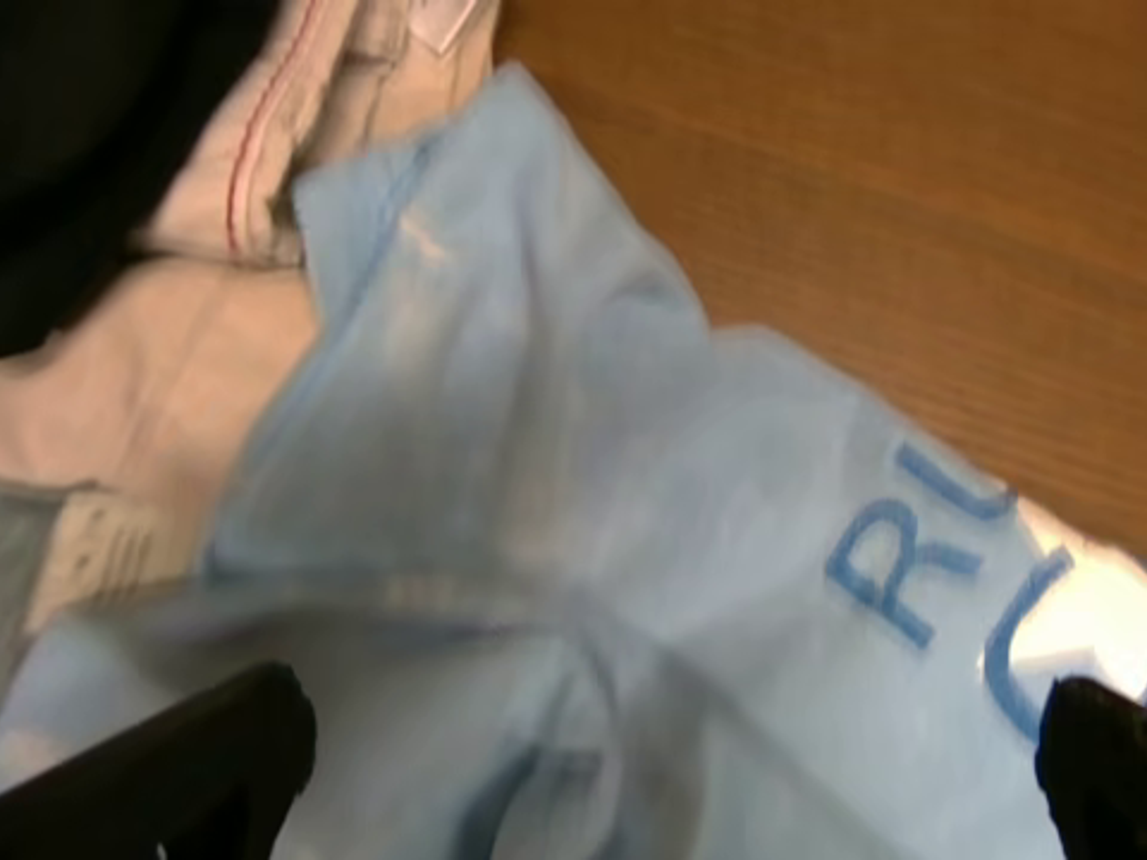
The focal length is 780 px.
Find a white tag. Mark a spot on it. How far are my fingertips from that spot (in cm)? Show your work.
Where the fingertips would meet: pixel (668, 706), depth ≈ 9.5 cm
White tag: pixel (118, 548), depth ≈ 14.2 cm
Ahead = object depth - fingertip depth = 14.2 - 9.5 = 4.7 cm
Right of the fingertips ≈ -10.2 cm
Down from the fingertips ≈ -1.2 cm
Total distance = √(ahead² + right² + down²) = √(4.7² + (-10.2)² + (-1.2)²) = 11.3 cm
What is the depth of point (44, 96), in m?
0.109
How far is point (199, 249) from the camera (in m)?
0.141
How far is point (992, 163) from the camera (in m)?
0.231
